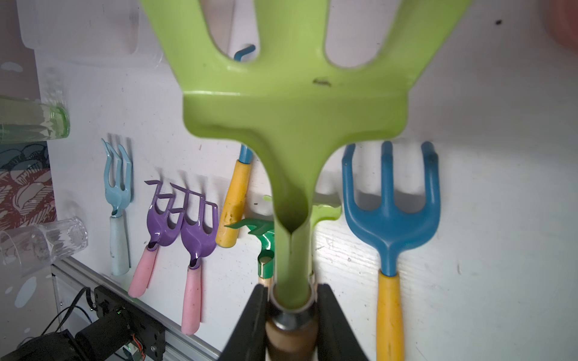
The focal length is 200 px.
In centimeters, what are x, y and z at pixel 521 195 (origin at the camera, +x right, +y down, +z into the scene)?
(17.6, 1.1, 15.2)

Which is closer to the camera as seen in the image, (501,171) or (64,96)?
(501,171)

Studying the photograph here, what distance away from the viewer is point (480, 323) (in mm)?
174

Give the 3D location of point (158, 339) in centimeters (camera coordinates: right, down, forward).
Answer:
(-22.4, 25.9, 35.0)

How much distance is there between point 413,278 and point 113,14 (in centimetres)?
49.1

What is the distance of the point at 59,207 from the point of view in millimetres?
450

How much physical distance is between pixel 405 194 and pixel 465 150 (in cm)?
5.4

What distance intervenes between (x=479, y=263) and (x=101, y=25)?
541 millimetres

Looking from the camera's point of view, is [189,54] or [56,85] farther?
[56,85]

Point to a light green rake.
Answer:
(293,94)

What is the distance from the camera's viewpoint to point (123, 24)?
28.7 cm

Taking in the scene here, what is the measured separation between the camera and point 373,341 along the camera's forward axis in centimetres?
21.4

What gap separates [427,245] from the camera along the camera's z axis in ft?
0.596

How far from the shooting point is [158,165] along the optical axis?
0.990 feet

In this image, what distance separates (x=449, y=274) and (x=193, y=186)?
299mm

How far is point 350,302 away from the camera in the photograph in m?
0.217

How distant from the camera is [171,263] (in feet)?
1.062
